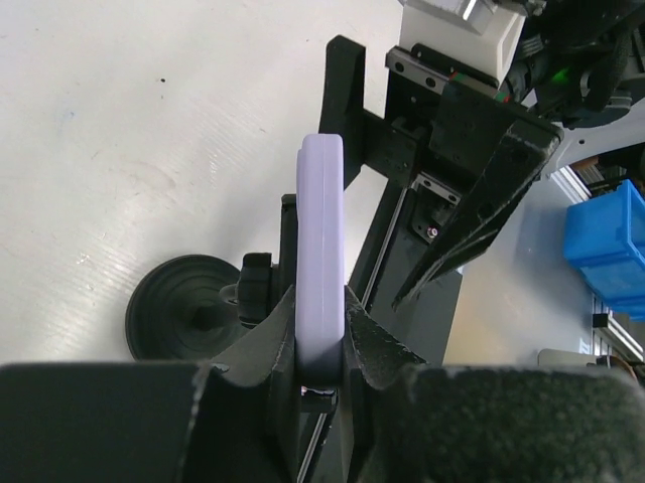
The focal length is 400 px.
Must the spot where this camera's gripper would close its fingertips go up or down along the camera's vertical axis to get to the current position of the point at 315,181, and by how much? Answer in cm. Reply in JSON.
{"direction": "up", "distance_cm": 3.6}

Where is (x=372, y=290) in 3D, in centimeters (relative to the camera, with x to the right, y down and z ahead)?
(5.5, 4.9, 46.2)

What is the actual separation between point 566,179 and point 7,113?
932 mm

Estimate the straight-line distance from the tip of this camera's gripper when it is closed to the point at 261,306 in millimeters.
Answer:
41

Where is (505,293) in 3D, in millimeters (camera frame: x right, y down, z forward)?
(283, 71, 618)

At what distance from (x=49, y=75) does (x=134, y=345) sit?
0.731 feet

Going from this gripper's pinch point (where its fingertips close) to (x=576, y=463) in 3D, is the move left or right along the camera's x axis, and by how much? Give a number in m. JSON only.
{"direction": "right", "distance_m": 0.021}

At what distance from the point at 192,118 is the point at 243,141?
5.3 cm

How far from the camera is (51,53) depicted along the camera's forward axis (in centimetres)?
31.3

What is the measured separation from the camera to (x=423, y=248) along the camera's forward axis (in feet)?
1.715

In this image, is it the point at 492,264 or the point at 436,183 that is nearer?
the point at 436,183

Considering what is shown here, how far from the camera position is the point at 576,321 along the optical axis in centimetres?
74.0

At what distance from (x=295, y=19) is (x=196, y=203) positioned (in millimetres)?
279

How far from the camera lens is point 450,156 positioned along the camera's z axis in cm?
23.1

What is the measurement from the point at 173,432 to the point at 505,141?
0.193 m

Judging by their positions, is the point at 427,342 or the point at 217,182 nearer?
the point at 217,182

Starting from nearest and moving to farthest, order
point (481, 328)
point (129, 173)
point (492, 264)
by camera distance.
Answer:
point (129, 173)
point (481, 328)
point (492, 264)

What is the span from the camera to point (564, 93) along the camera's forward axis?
269mm

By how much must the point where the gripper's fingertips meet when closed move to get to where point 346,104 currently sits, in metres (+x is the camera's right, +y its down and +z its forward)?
(0.014, -0.100, 0.079)

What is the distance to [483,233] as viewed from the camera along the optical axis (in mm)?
235

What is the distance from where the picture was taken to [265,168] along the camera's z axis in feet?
1.343

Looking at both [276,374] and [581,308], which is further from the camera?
[581,308]

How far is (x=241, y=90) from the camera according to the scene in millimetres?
412

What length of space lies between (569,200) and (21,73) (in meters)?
0.920

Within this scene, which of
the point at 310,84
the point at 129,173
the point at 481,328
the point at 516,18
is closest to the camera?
the point at 516,18

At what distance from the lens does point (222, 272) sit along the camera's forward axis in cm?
34.7

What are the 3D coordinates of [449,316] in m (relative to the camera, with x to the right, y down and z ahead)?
(0.164, 0.091, 0.521)
